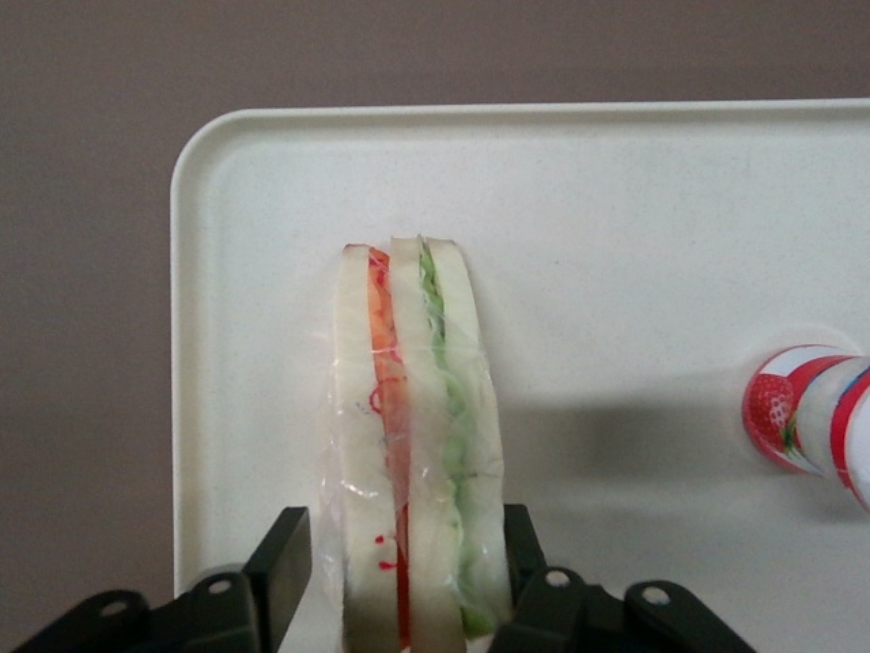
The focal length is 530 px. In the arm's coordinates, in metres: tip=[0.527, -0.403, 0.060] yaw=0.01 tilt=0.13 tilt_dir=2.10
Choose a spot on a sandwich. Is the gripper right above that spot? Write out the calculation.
Sandwich: pixel (408, 436)
Going straight down, the gripper lands at: (399, 503)
Gap right in the picture ≈ 0.005 m
Gap up in the picture ≈ 0.026 m
Picture right, in the arm's axes = (cos(yaw), sin(yaw)) = (cos(0.01), sin(0.01)) = (1.000, 0.010)
Picture up, in the arm's axes = (-sin(yaw), cos(yaw)) = (-0.010, 1.000)
Move = gap right · picture right + gap up · picture up = 0.005 · (1.000, 0.010) + 0.026 · (-0.010, 1.000) = (0.005, 0.026) m
Target = tip + move = (0.527, -0.403) + (0.005, 0.026) = (0.532, -0.377) m
Distance to move = √(0.005² + 0.026²) = 0.026 m
Lined up (within 0.02 m)? 0.026 ≥ 0.02, so no
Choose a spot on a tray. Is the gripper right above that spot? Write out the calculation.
Tray: pixel (612, 206)
Going straight down, the gripper lands at: (399, 503)
Gap right in the picture ≈ 0.080 m
Gap up in the picture ≈ 0.100 m
Picture right, in the arm's axes = (cos(yaw), sin(yaw)) = (cos(0.01), sin(0.01)) = (1.000, 0.010)
Picture up, in the arm's axes = (-sin(yaw), cos(yaw)) = (-0.010, 1.000)
Move = gap right · picture right + gap up · picture up = 0.080 · (1.000, 0.010) + 0.100 · (-0.010, 1.000) = (0.079, 0.101) m
Target = tip + move = (0.527, -0.403) + (0.079, 0.101) = (0.606, -0.302) m
Distance to move = √(0.079² + 0.101²) = 0.128 m
Lined up (within 0.02 m)? 0.128 ≥ 0.02, so no
